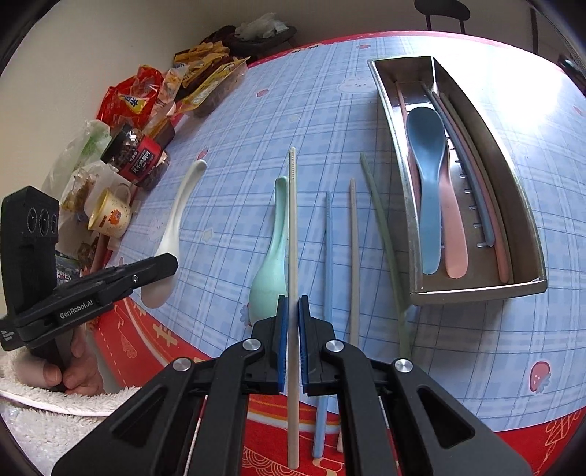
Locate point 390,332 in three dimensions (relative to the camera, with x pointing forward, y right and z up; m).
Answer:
(0.137, 0.068, -0.061)

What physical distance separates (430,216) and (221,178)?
0.836ft

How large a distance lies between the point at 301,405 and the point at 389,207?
0.173 metres

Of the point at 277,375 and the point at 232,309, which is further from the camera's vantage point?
the point at 232,309

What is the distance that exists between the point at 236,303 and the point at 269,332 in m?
0.120

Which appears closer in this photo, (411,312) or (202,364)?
(202,364)

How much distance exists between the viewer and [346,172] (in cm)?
20.2

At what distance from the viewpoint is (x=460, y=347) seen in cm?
10.9

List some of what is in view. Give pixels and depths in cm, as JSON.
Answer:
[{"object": "pink spoon", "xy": [454, 238], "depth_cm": 12.3}, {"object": "cream chopstick", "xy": [292, 234], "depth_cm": 13.8}, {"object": "mint spoon", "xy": [269, 264], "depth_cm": 19.2}, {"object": "blue spoon", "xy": [427, 190], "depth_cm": 13.8}, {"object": "steel organizer tray", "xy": [473, 289], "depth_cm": 8.9}]

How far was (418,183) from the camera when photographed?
0.157 meters

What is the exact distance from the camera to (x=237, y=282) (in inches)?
8.29

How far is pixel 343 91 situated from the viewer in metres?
0.254

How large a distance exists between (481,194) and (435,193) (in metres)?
0.050

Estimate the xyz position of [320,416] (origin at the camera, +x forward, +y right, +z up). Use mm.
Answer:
(127, 21, -125)

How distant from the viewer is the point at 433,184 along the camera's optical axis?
13.7 cm

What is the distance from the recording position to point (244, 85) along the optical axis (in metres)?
0.407

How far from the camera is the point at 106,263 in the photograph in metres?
0.400

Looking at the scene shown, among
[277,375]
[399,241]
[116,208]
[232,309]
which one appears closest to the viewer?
[277,375]
